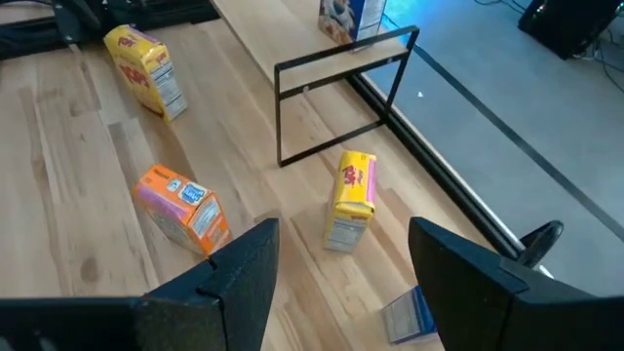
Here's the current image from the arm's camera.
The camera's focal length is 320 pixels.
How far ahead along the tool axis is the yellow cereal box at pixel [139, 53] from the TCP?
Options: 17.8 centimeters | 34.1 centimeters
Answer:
34.1 centimeters
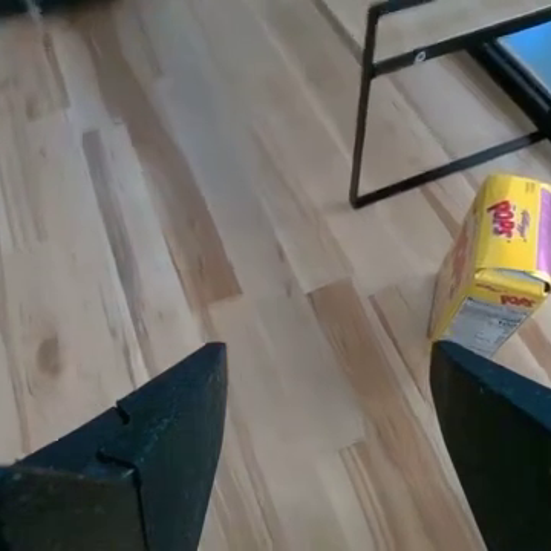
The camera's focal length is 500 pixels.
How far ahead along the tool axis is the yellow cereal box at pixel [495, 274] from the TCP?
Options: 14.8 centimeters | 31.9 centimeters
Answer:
14.8 centimeters
